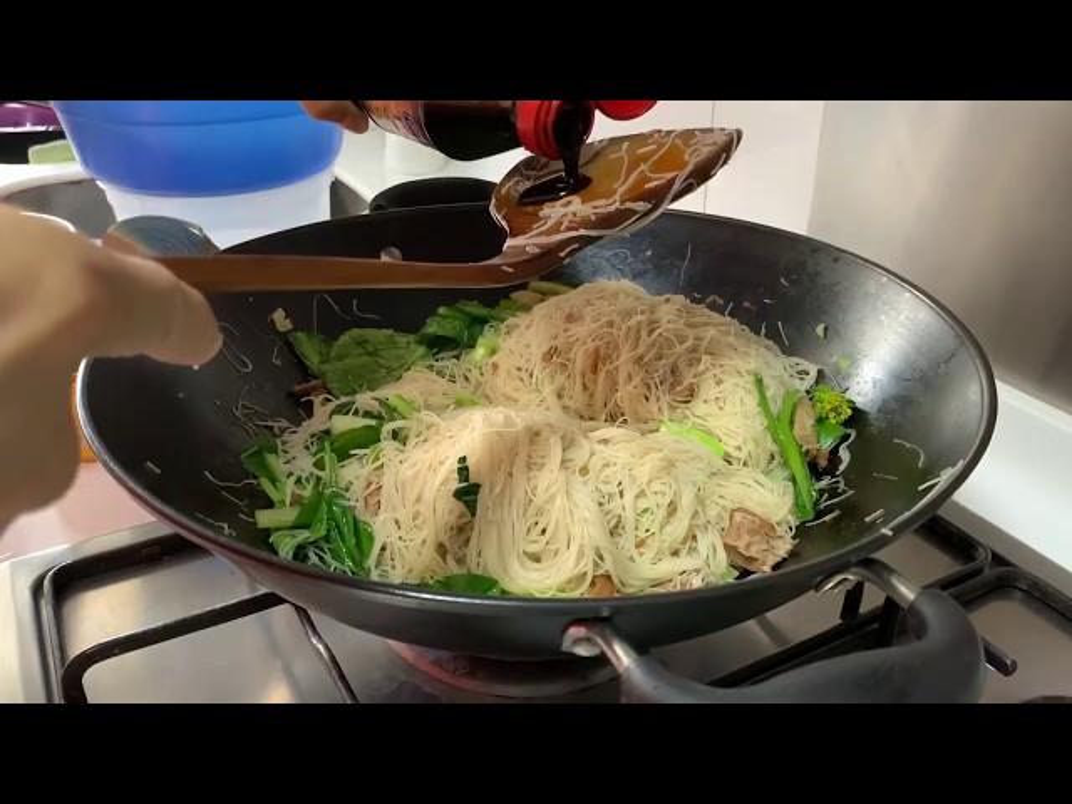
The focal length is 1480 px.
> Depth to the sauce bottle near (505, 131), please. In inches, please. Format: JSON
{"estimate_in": 24.3}
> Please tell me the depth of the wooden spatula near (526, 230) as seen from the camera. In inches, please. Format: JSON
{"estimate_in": 25.3}
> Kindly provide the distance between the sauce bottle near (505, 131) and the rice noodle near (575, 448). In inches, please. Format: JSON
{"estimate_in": 5.4}
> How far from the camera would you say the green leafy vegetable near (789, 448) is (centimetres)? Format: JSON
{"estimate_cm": 64.9}
